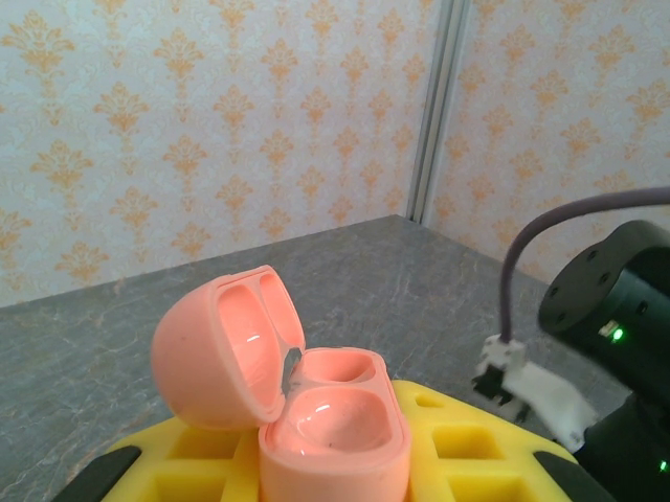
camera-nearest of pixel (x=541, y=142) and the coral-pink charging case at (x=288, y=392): the coral-pink charging case at (x=288, y=392)
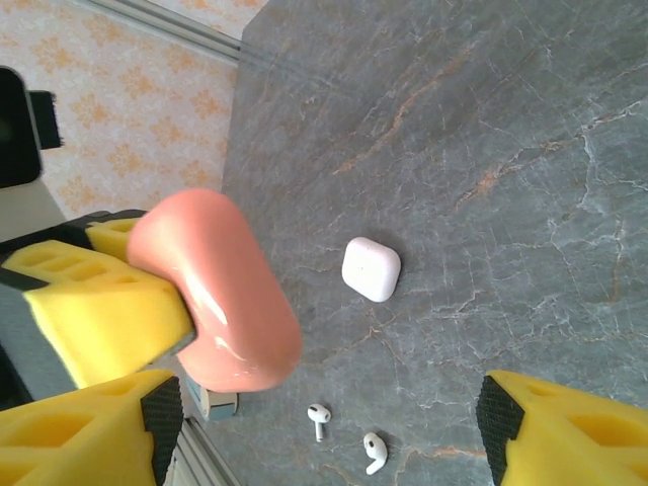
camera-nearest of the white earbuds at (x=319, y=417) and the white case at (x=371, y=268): the white case
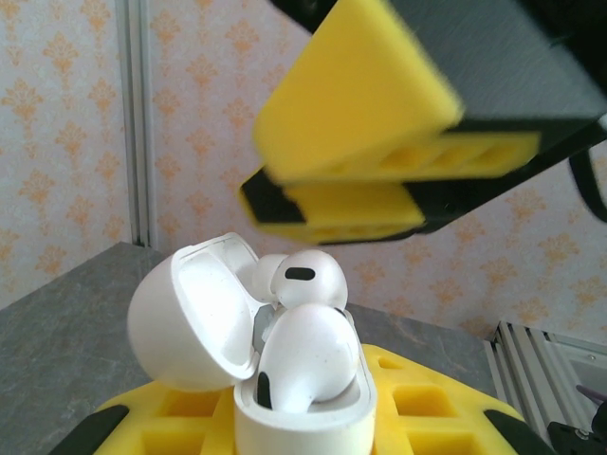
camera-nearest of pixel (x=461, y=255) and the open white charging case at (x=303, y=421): the open white charging case at (x=303, y=421)
